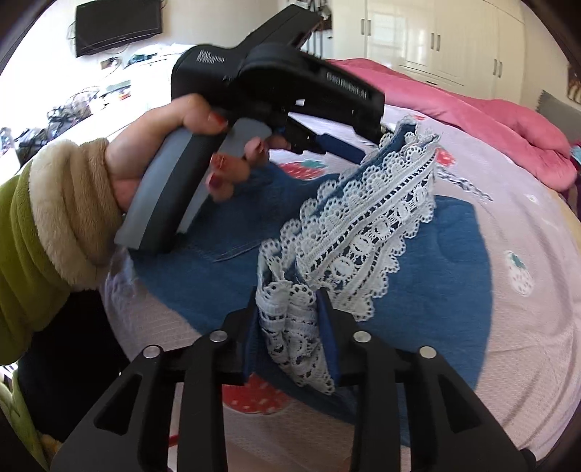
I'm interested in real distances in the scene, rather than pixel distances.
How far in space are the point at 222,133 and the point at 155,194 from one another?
0.058 metres

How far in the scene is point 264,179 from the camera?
21.6 centimetres

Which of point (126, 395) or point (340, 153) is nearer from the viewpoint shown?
point (126, 395)

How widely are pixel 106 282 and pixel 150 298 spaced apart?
0.079 metres

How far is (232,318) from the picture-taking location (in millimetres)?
91

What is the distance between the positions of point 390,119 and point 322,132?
0.749 feet

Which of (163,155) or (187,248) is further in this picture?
(187,248)

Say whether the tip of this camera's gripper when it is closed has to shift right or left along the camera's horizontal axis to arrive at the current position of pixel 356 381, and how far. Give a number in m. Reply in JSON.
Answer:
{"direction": "right", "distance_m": 0.022}

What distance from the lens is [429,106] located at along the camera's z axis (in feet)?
1.631

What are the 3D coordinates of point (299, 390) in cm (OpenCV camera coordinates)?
(0.7, 8.8, 10.8)

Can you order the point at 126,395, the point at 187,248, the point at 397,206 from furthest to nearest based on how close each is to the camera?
1. the point at 187,248
2. the point at 397,206
3. the point at 126,395

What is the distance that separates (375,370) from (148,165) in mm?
172

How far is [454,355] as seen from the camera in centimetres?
10.9

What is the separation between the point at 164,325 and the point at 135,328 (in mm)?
41

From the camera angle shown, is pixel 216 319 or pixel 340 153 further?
pixel 340 153

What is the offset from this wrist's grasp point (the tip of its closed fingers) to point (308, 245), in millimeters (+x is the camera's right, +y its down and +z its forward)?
(12, -33, 15)

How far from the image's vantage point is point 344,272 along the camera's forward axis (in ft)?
0.461

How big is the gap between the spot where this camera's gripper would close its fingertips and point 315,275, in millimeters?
22

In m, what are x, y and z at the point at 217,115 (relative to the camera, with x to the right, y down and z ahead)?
(-0.044, -0.078, 0.120)

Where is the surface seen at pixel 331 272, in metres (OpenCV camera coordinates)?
(0.028, 0.021, 0.141)

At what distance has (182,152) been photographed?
122 mm

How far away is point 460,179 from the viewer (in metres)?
0.288

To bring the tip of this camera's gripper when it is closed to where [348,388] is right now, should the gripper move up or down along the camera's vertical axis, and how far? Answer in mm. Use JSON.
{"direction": "down", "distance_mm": 47}

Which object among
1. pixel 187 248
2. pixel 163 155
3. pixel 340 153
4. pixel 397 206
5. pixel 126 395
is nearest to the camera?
pixel 126 395

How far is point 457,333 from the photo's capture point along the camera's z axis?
120 millimetres

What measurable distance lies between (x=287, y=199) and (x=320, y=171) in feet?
0.342

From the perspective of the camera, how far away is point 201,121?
0.115m
